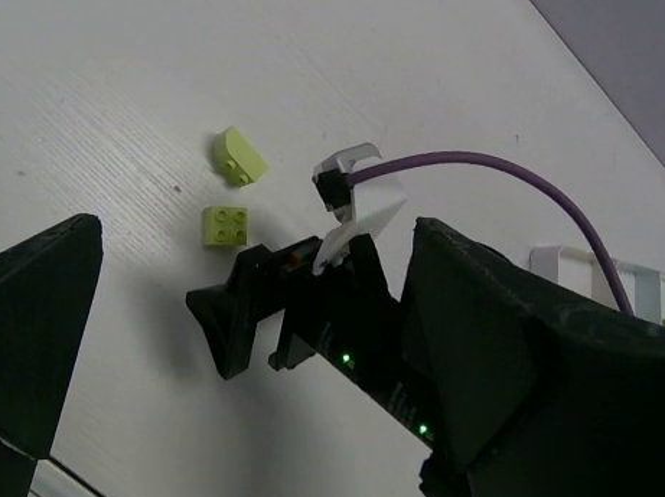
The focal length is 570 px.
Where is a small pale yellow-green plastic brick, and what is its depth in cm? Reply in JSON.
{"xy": [238, 163], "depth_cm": 46.6}
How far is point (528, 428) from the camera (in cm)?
8.0
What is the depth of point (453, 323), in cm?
11.4
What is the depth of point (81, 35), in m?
0.460
